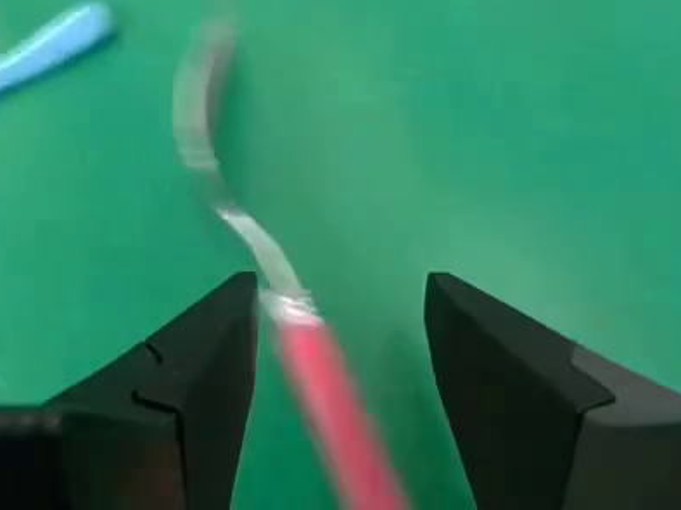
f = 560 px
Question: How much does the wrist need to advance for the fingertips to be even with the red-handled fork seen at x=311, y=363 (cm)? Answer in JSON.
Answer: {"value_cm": 1.2}

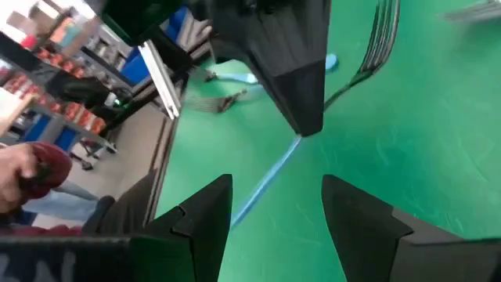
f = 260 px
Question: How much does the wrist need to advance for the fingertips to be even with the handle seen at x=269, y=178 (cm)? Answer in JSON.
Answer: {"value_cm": 10.3}

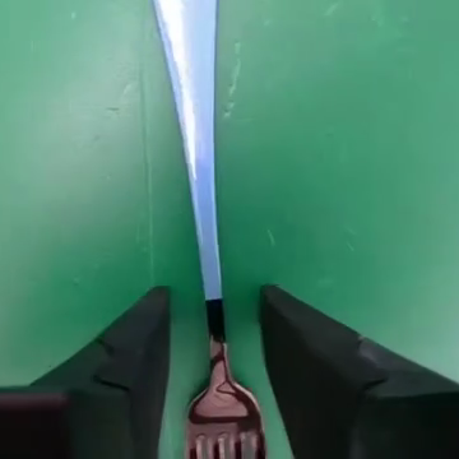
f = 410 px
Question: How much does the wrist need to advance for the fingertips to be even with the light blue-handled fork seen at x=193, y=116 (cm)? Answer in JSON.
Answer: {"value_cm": 1.1}

